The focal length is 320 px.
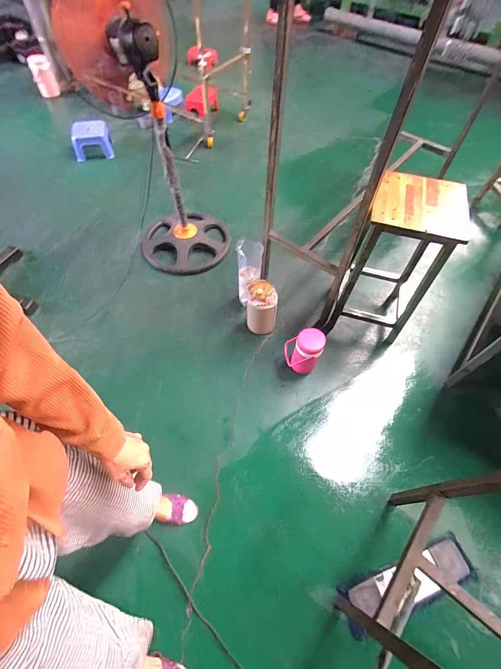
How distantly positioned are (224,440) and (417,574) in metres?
0.756

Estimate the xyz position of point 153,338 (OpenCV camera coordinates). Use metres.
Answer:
(-0.458, 0.021, 1.512)

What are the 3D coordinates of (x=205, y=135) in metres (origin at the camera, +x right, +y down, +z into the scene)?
(-0.327, -1.443, 2.333)

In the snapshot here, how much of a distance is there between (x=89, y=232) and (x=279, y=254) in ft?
3.775

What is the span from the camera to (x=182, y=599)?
1.017 metres

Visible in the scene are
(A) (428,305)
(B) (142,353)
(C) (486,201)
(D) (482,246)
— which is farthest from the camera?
(C) (486,201)

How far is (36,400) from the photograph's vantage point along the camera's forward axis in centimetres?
39.5

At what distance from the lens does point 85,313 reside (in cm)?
156.9

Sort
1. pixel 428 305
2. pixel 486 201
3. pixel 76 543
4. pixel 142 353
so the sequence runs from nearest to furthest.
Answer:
pixel 76 543, pixel 142 353, pixel 428 305, pixel 486 201

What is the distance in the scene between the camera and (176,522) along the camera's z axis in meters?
1.084

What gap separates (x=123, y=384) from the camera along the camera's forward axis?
4.570ft

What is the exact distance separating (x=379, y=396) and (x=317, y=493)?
50.1 centimetres

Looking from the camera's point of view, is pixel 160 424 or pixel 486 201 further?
pixel 486 201

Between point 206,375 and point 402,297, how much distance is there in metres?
1.082

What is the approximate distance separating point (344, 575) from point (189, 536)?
0.524 meters

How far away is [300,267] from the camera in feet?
5.728

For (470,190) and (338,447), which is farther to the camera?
(470,190)

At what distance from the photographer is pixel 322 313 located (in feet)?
4.974

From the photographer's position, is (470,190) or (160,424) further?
(470,190)

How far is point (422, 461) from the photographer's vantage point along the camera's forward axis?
47.56 inches

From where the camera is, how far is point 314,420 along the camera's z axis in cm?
130.9

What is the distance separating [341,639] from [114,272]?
1.809 m

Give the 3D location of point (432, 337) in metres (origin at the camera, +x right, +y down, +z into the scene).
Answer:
(0.863, 0.015, 1.525)
